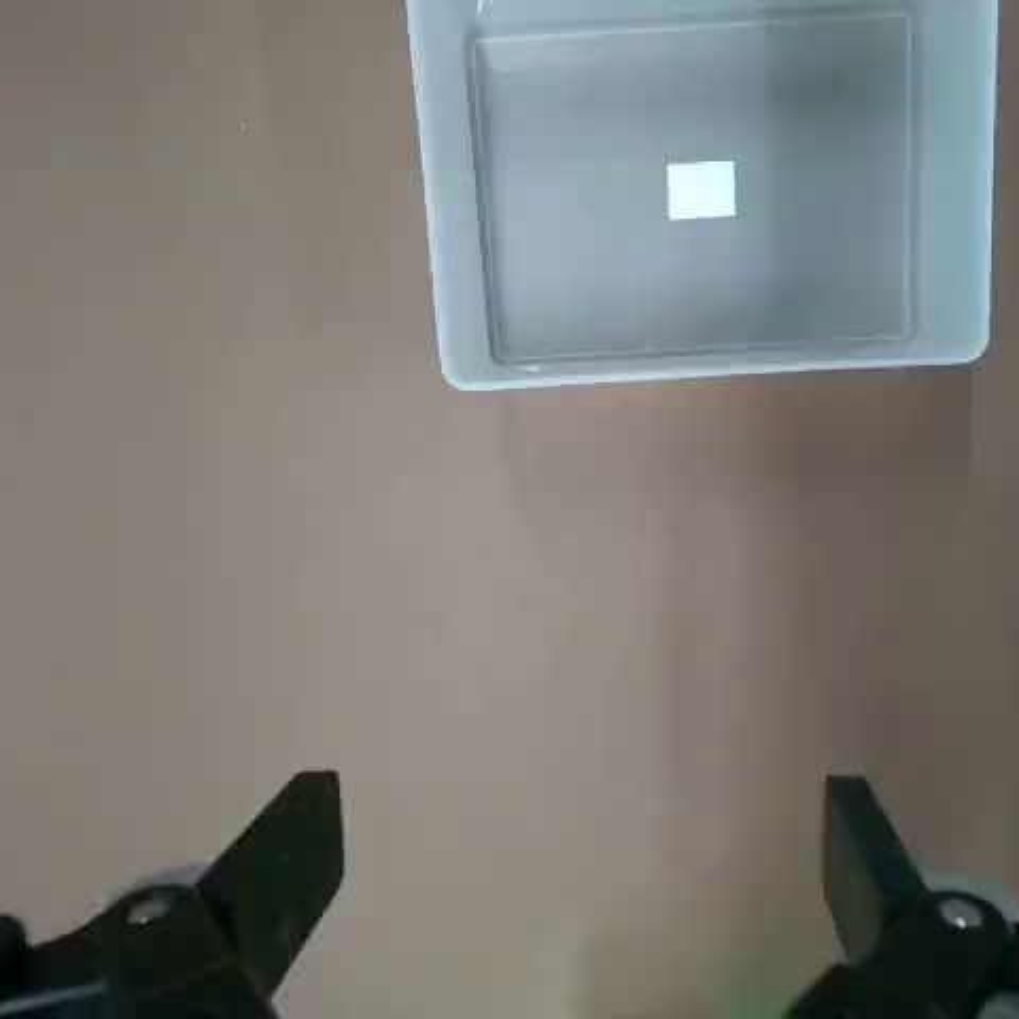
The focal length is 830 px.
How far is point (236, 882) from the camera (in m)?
0.11
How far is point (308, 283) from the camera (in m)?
0.57
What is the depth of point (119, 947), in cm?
9.1
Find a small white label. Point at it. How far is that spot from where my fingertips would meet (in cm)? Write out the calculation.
Where the fingertips would meet: pixel (588, 788), depth ≈ 15.6 cm
Small white label: pixel (701, 190), depth ≈ 55.9 cm
Ahead = object depth - fingertip depth = 55.9 - 15.6 = 40.3 cm
Right of the fingertips ≈ 5.6 cm
Down from the fingertips ≈ -27.6 cm
Distance = √(ahead² + right² + down²) = √(40.3² + 5.6² + (-27.6)²) = 49.2 cm
